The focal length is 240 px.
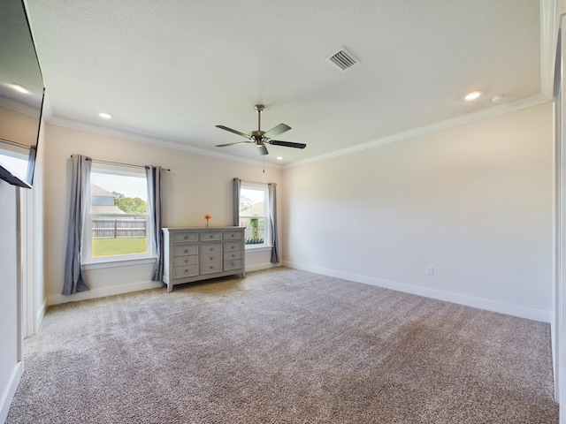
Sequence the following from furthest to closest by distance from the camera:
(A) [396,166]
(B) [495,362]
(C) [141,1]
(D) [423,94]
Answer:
1. (A) [396,166]
2. (D) [423,94]
3. (B) [495,362]
4. (C) [141,1]

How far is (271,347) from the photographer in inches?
89.5

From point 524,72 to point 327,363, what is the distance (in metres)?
3.42

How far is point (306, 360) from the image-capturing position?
6.75ft

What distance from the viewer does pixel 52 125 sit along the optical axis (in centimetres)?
344

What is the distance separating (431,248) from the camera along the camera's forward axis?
3.75 metres

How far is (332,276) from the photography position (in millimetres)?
5090

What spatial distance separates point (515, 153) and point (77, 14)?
4705 mm

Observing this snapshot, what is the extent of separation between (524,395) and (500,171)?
8.65 ft

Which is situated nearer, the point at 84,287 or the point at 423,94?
the point at 423,94

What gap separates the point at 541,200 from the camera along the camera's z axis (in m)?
2.89

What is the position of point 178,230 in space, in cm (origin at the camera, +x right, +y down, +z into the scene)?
(-181, 31, 412)

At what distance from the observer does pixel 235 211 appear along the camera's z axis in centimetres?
534

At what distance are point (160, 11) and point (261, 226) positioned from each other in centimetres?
474

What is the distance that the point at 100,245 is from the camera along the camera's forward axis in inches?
150

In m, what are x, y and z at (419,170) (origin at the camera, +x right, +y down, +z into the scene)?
(2.23, -0.67, 3.89)

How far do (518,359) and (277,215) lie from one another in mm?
4819

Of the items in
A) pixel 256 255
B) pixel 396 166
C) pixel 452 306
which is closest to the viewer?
pixel 452 306

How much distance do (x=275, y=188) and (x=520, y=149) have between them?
4.47 metres

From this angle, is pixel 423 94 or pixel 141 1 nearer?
pixel 141 1

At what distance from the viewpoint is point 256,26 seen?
1831mm

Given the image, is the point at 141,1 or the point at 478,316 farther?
the point at 478,316

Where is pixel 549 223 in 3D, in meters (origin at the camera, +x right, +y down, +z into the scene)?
(3.19, 0.13, 2.85)
